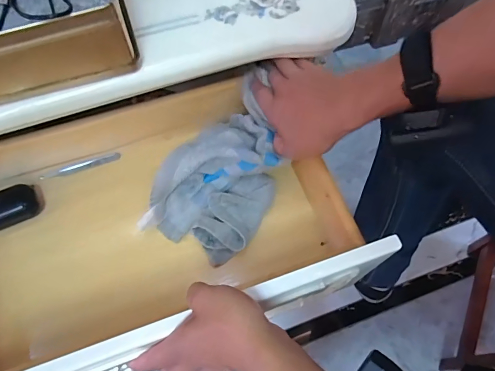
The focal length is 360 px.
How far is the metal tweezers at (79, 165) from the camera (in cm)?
51.9
